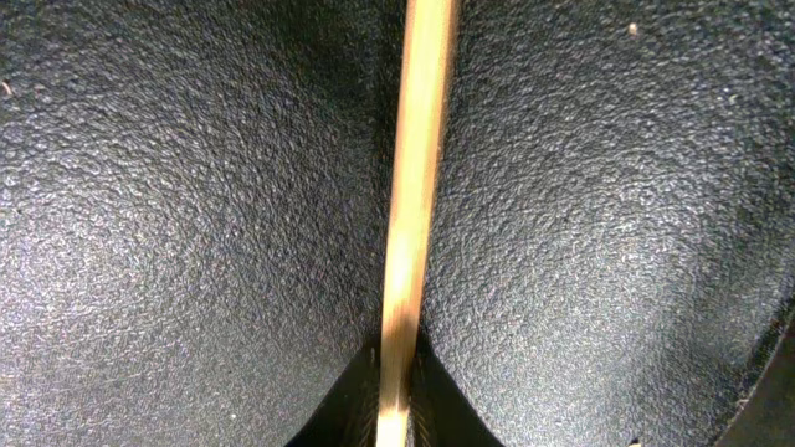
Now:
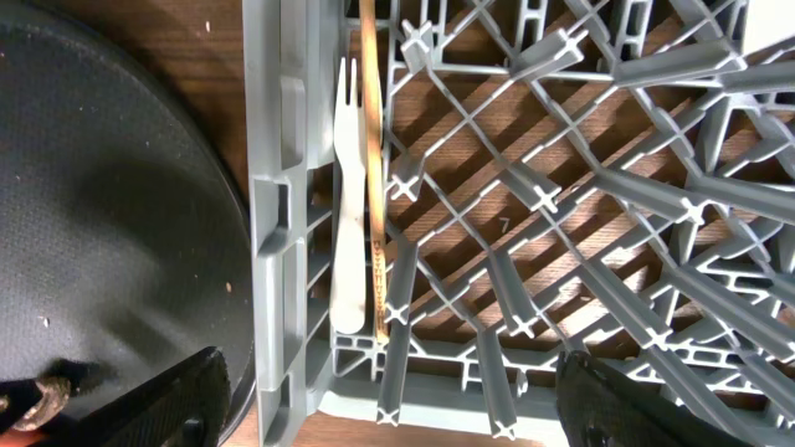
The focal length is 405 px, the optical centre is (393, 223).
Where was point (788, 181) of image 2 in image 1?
out of view
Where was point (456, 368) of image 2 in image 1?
out of view
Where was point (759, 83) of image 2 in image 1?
out of view
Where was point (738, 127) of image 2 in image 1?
out of view
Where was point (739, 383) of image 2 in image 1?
out of view
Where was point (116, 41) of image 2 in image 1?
out of view
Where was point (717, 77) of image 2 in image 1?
out of view
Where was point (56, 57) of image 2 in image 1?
out of view
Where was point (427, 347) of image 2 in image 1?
out of view
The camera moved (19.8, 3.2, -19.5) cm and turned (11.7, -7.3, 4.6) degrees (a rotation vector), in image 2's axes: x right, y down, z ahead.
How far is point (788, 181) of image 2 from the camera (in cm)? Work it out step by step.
Match in image 1: out of view, so can't triangulate
Depth ≈ 22.1 cm
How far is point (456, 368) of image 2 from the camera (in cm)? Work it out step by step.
Match in image 1: out of view, so can't triangulate
Depth ≈ 27.9 cm
